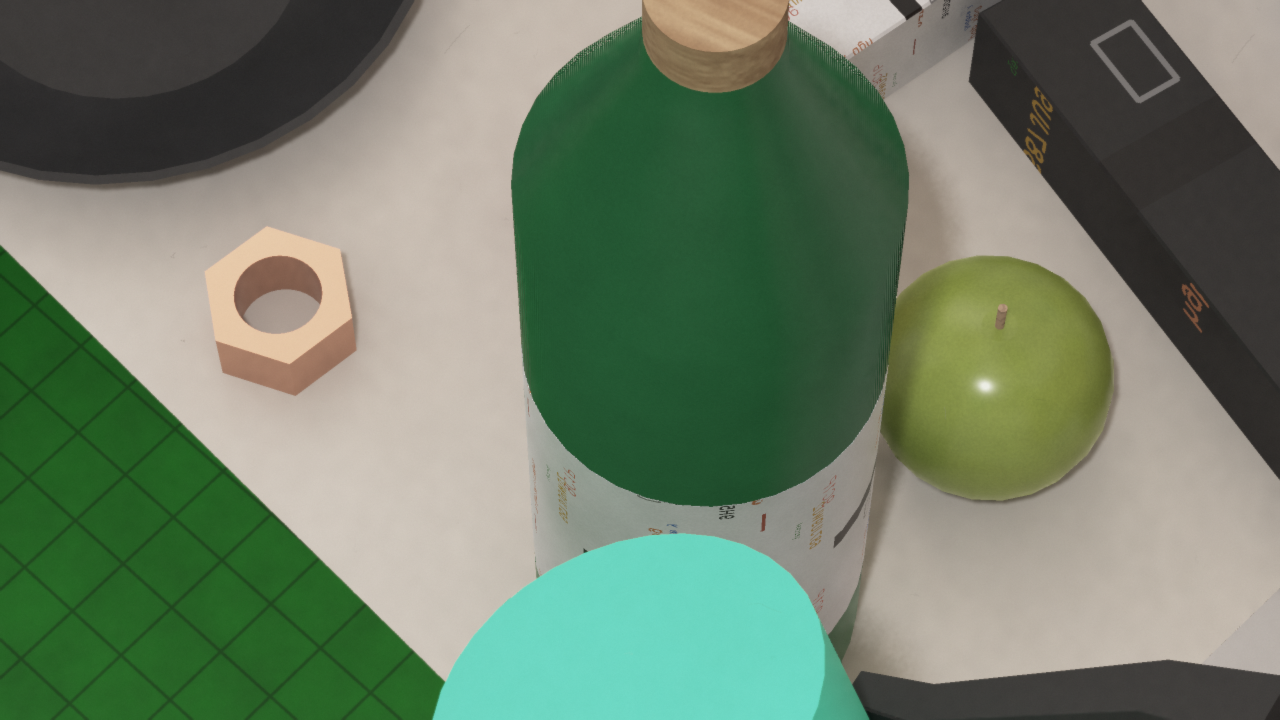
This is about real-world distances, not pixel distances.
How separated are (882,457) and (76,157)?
0.245 meters

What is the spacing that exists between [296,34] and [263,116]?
0.037 meters

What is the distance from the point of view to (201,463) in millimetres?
2066

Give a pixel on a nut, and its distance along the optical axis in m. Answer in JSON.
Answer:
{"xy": [267, 274], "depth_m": 1.081}

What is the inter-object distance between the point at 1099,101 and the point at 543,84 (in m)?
0.166

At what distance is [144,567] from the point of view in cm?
203.8

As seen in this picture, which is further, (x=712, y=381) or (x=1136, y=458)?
(x=1136, y=458)

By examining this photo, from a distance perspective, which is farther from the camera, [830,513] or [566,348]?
[830,513]

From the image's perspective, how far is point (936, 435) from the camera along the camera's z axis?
3.341ft

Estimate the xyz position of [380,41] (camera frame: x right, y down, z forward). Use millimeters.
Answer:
(-75, -92, 1099)

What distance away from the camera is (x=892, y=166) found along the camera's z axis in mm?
832

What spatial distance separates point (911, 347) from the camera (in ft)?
3.348

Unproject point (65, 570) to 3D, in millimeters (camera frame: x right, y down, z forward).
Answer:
(-308, 113, 2038)

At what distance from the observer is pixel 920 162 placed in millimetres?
1109

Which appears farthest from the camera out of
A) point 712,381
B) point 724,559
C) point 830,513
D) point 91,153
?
point 91,153

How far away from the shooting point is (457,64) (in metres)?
1.124

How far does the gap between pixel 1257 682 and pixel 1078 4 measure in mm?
436

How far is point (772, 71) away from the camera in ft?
2.560
